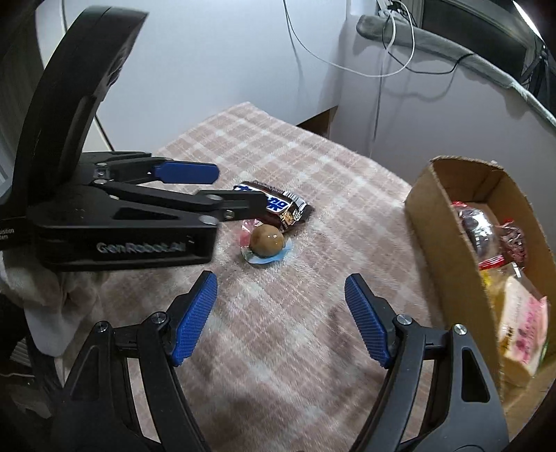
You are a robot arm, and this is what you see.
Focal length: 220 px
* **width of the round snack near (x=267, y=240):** 2.6 centimetres
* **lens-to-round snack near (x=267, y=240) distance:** 16.3 centimetres
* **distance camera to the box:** 16.6 centimetres
